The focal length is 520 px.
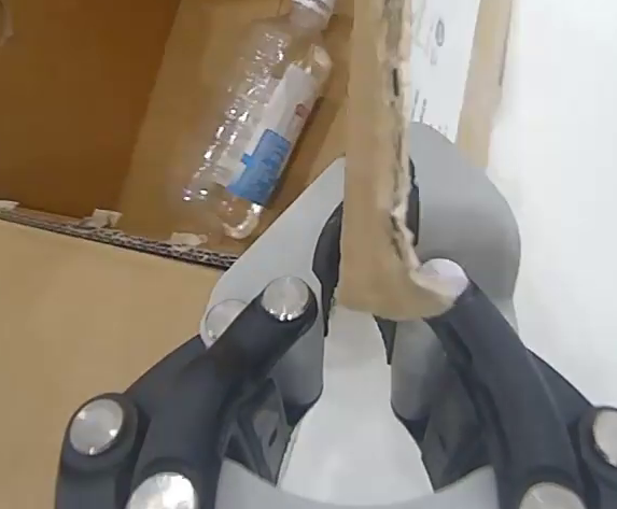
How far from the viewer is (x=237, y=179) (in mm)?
332

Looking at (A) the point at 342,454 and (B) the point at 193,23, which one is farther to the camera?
(B) the point at 193,23

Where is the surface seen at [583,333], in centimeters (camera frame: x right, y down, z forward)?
(13.8, 4.2, 25.9)

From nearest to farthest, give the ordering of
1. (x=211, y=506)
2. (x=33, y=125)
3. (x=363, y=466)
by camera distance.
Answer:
1. (x=211, y=506)
2. (x=363, y=466)
3. (x=33, y=125)

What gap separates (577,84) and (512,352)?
0.844ft

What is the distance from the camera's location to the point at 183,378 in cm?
8.0

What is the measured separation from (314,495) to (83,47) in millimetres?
352

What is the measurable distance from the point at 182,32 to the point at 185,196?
153mm

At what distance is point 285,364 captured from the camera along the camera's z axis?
87 mm

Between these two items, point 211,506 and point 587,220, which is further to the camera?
point 587,220

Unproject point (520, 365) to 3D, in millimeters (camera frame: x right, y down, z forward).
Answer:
(30, 16, 75)

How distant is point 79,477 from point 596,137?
0.283m

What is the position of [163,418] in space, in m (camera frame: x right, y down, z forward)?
(-0.020, 0.022, 0.076)

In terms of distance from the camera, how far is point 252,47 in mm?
397

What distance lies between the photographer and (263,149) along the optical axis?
327 millimetres

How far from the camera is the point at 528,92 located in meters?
0.287

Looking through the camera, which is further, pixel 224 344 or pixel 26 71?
pixel 26 71

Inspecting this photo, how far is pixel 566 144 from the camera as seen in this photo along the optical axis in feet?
0.895

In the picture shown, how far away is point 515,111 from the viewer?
0.291 meters

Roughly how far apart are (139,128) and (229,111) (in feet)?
0.309

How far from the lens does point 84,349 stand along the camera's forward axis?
0.172 metres

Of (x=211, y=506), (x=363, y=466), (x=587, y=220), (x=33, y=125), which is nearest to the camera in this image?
(x=211, y=506)

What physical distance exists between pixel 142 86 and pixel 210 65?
0.215 ft
